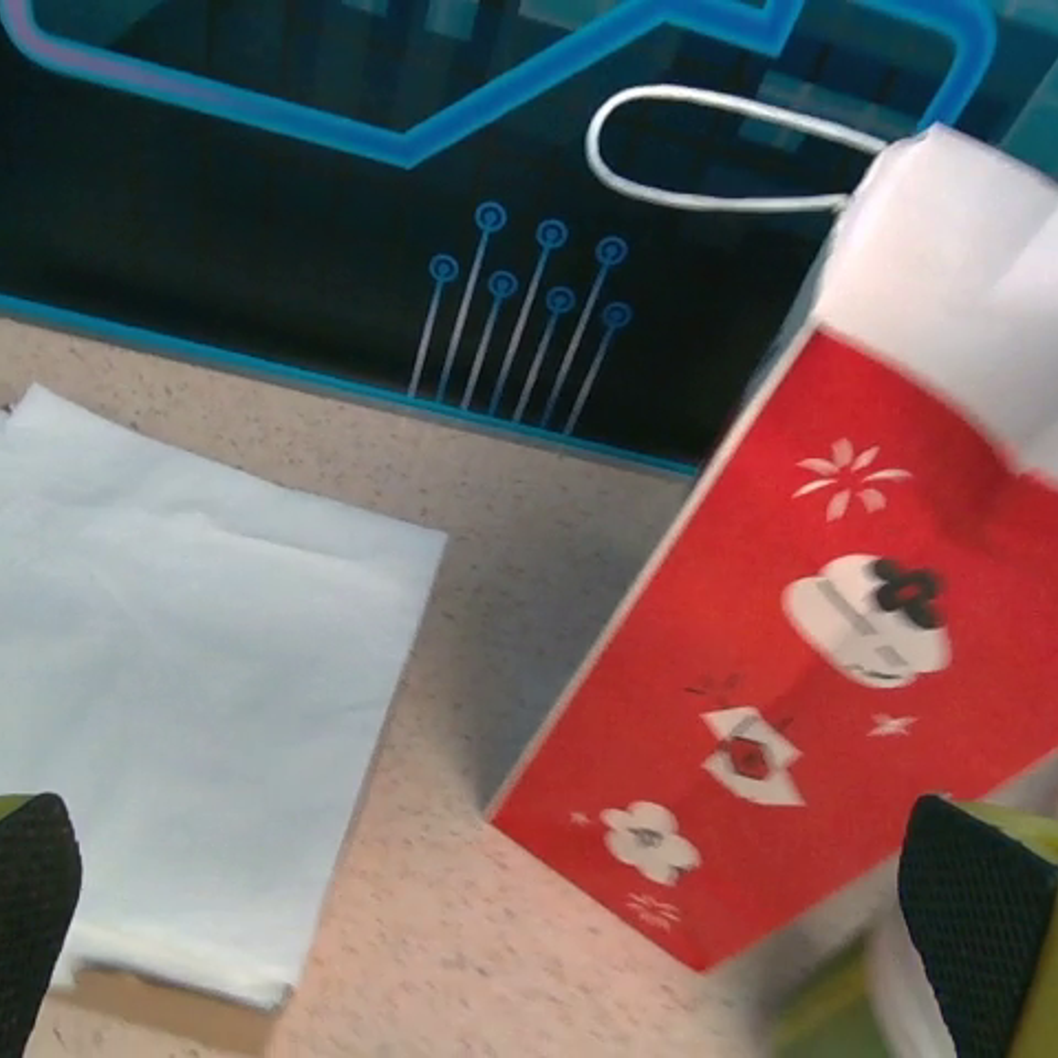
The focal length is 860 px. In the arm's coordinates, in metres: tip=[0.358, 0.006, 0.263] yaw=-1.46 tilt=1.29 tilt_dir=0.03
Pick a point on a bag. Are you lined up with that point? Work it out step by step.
Bag: pixel (909, 594)
Going straight down, the gripper lands: below the image
Gap right in the image ≈ 0.119 m
Gap up in the image ≈ 0.099 m
Image right, in the arm's axes = (cos(yaw), sin(yaw)) = (cos(-1.46), sin(-1.46)) = (0.111, -0.994)
Image up, in the arm's axes = (-sin(yaw), cos(yaw)) = (0.994, 0.111)
Move = gap right × image right + gap up × image up = 0.119 × (0.111, -0.994) + 0.099 × (0.994, 0.111) = (0.112, -0.107) m
New position = tip + move = (0.358, 0.006) + (0.112, -0.107) = (0.470, -0.101) m
Distance to move = √(0.112² + (-0.107)²) = 0.155 m
Lined up (within 0.02 m)? 0.155 ≥ 0.02, so no
